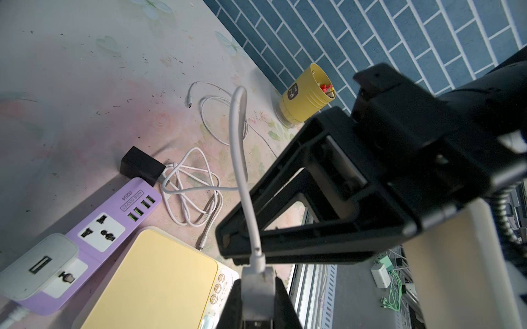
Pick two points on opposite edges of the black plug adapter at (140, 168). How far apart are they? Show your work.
Actual span ~ 3.5 cm
Edges: (135, 177), (148, 155)
Apparent span = sqrt((148 - 135)**2 + (177 - 155)**2) = 26 px
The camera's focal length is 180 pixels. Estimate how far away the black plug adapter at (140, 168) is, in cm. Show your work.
Distance from the camera = focal length * actual span / apparent span = 180 * 3.5 / 26 = 24.2 cm
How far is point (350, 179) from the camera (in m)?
0.088
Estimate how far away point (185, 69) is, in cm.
42.2
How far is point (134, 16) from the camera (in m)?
0.388
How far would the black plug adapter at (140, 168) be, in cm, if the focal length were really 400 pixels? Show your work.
Distance from the camera = focal length * actual span / apparent span = 400 * 3.5 / 26 = 53.8 cm
